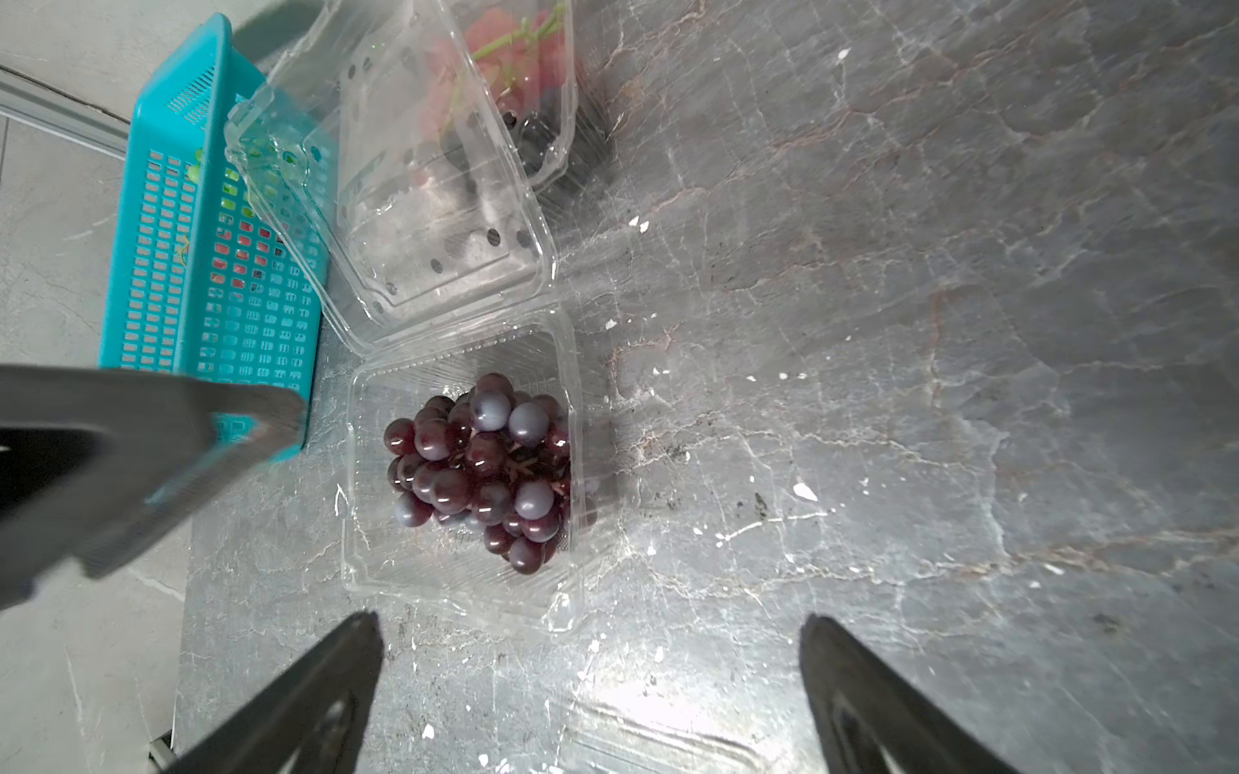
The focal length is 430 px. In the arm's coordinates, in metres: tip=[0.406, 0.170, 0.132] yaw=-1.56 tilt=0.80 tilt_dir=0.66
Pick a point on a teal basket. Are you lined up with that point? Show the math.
Teal basket: at (213, 313)
Going straight down, the gripper lands at: (740, 545)
Offset right in the picture ≈ -0.351 m
Offset up in the picture ≈ 0.133 m
Picture right, in the arm's axes = (cos(yaw), sin(yaw)) = (cos(-1.56), sin(-1.56)) = (0.011, -1.000)
Picture up, in the arm's axes = (-sin(yaw), cos(yaw)) = (1.000, 0.011)
Move = offset right * picture right + offset up * picture up = -0.351 * (0.011, -1.000) + 0.133 * (1.000, 0.011) = (0.129, 0.352) m
Target = tip + move = (0.406, 0.170) + (0.129, 0.352) = (0.535, 0.522) m
Length of the move = sqrt(0.129^2 + 0.352^2) = 0.375 m
Lined up (within 0.02 m)? 0.375 >= 0.02, so no
